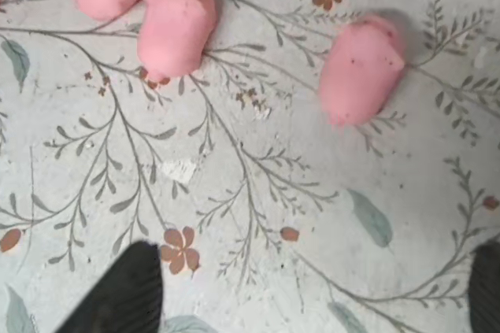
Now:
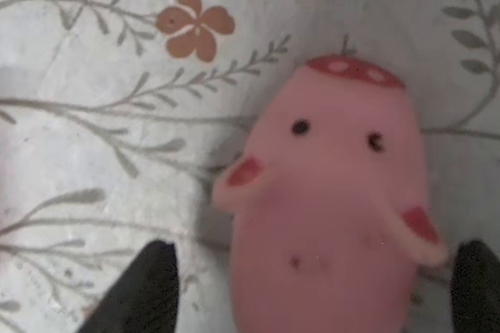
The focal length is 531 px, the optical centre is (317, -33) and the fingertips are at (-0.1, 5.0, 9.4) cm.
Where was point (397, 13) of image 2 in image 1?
[404, 16]
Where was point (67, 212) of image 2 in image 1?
[246, 51]
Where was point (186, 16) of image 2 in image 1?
out of view
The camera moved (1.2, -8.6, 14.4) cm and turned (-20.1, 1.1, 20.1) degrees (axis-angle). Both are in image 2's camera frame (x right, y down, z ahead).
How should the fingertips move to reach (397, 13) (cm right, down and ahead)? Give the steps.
Same point in image 1: (404, 16)
Lens distortion: small
Corrected for the turn = (404, 16) rotated by (20.1, -1.1, -20.1) degrees = (375, -203)
Parallax in y = -203 − 13 = -216 px
Pixels from centre = -203 − (-33) = -170 px
Depth = (focal length × move down − pixels from centre × move ahead) ÷ parallax = (531 × (-8.6) − (-170) × 14.4) ÷ (-216) = (-4566.6 − (-2448)) ÷ (-216) = -2118.6 ÷ (-216) = 9.8 cm
Right of the camera = (x − centre x) × depth ÷ focal length = (397 − 317) × 9.8 ÷ 531 = 1.5 cm
Down from the camera = (y − centre y) × depth ÷ focal length = (13 − (-33)) × 9.8 ÷ 531 = 0.8 cm
From the fingertips = (right, down, depth) − fingertips = (1.5, 0.8, 9.8) − (-0.1, 5.0, 9.4) = (1.6, -4.2, 0.4) cm
Between the fingers? no
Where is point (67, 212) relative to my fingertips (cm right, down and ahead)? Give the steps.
Same point in image 1: (246, 51)
Lens distortion: small
Corrected for the turn = (246, 51) rotated by (20.1, -1.1, -20.1) degrees = (236, -112)
Parallax in y = -112 − 212 = -324 px
Pixels from centre = -112 − (-33) = -79 px
Depth = (focal length × move down − pixels from centre × move ahead) ÷ parallax = (531 × (-8.6) − (-79) × 14.4) ÷ (-324) = (-4566.6 − (-1137.6)) ÷ (-324) = -3429 ÷ (-324) = 10.6 cm
Right of the camera ≈ -5.0 cm
Down from the camera ≈ 4.6 cm
From the fingertips = (right, down, depth) − fingertips = (-5.0, 4.6, 10.6) − (-0.1, 5.0, 9.4) = (-4.9, -0.4, 1.2) cm
Between the fingers? maybe
